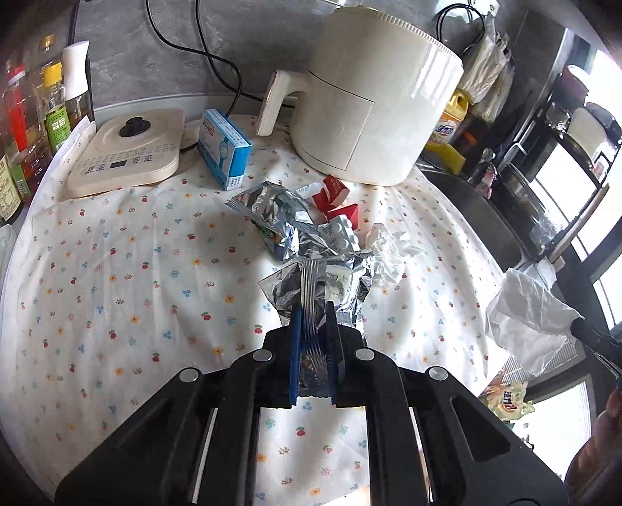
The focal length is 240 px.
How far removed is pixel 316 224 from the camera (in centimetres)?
27.6

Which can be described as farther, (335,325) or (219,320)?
(219,320)

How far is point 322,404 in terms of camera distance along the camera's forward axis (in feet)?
0.507

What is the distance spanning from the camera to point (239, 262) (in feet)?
0.701

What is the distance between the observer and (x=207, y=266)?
20.5cm

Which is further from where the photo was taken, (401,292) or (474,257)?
(474,257)

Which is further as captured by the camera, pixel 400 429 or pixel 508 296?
pixel 508 296

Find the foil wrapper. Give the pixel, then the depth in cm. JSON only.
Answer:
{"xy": [319, 282], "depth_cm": 12.4}

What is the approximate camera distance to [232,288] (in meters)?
0.197

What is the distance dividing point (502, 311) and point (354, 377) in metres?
0.195

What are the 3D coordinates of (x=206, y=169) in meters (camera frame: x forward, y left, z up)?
(0.283, 0.137, 0.105)

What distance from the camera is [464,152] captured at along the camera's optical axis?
0.620 metres

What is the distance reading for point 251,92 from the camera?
392 millimetres

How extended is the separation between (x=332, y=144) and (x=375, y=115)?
7.1 centimetres

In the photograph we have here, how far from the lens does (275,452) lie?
12.0cm

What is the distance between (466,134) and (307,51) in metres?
0.580

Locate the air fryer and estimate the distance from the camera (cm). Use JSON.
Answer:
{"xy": [373, 109], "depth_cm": 25.3}

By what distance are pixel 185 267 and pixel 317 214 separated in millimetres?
162

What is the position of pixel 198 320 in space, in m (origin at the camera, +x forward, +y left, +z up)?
(0.172, 0.090, -0.057)
